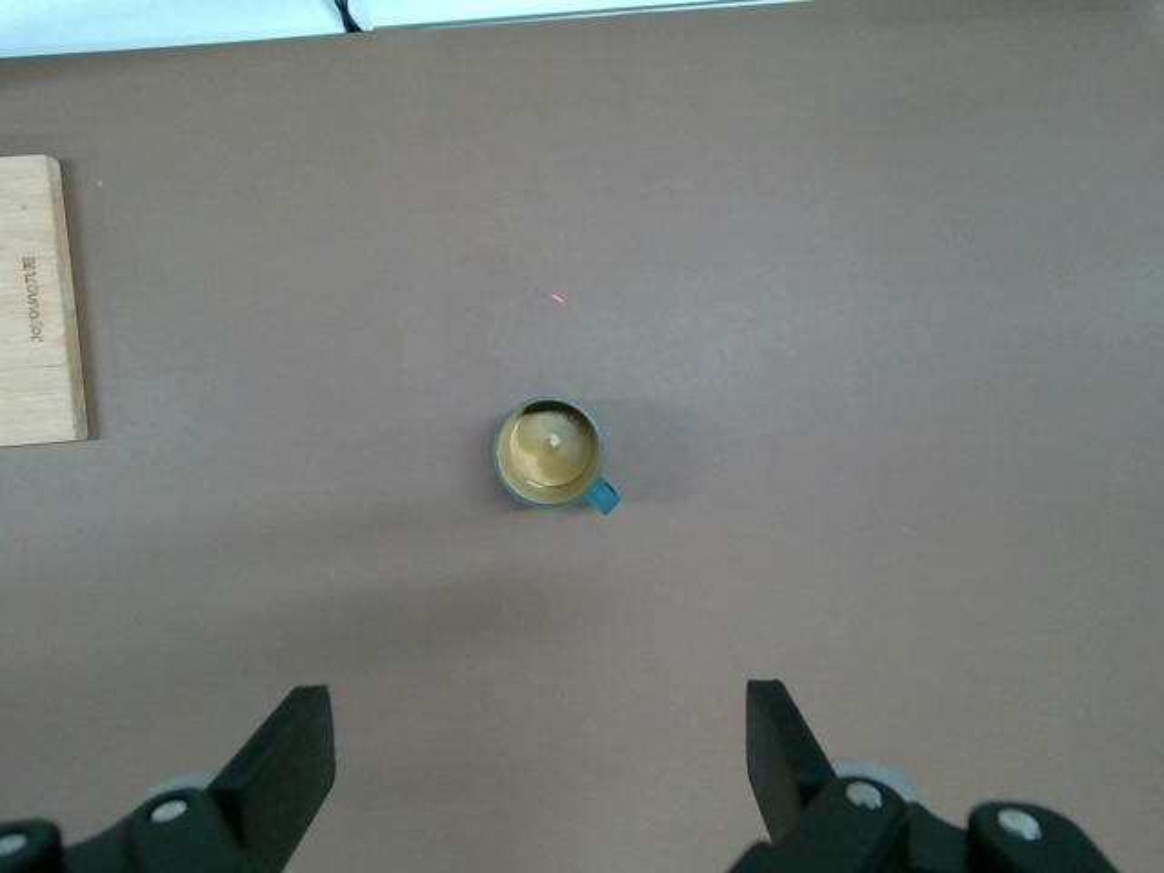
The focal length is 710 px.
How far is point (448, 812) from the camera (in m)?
0.634
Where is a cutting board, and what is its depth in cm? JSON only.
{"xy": [42, 390], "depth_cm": 59.6}
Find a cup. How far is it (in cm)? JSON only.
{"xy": [548, 446], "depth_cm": 61.9}
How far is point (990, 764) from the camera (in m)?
0.637
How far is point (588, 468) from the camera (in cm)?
60.8
